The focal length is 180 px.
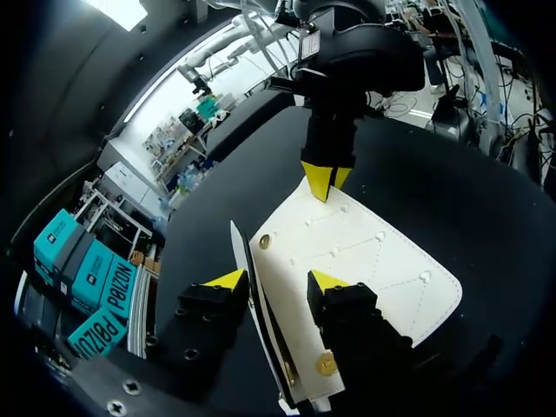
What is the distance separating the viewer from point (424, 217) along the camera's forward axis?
0.15 metres

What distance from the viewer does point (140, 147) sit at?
3.93 m

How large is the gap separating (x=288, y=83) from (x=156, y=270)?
3.784ft

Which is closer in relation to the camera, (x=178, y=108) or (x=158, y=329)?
(x=158, y=329)

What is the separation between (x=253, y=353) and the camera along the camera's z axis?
0.545 ft

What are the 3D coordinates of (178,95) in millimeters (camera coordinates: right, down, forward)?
(-2653, -2975, 3741)

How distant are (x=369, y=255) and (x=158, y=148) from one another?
554.6 centimetres

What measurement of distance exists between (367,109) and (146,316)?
1.03m

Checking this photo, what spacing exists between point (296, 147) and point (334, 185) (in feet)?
0.80

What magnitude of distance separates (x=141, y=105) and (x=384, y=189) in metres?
5.73

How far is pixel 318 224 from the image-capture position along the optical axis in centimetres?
17.0

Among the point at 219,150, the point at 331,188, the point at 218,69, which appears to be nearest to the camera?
the point at 331,188

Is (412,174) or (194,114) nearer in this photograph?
(412,174)

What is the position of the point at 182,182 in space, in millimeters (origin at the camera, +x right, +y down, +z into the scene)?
(-2138, -561, 3702)

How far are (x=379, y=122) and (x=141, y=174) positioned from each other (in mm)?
5099

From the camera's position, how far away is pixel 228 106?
3.96m

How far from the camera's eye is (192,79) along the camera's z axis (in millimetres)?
977

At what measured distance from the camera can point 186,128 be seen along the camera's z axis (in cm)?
418.0

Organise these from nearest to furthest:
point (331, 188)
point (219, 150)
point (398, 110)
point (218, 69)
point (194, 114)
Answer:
point (331, 188) < point (219, 150) < point (398, 110) < point (218, 69) < point (194, 114)

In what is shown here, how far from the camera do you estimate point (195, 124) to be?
13.147 feet

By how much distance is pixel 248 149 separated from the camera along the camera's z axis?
1.923 ft

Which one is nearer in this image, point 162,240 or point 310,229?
point 310,229

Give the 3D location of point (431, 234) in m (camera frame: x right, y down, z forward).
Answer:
(0.150, 0.027, 0.132)
